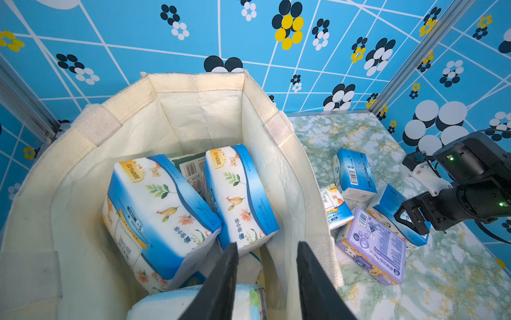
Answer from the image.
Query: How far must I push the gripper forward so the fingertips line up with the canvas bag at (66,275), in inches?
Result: Counting only the direction the gripper points, the canvas bag at (66,275) is ahead of the jaw tips by 1.0 in.
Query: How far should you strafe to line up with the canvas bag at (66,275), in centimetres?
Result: Measured left/right from the fingertips, the canvas bag at (66,275) sits 16.2 cm to the left.
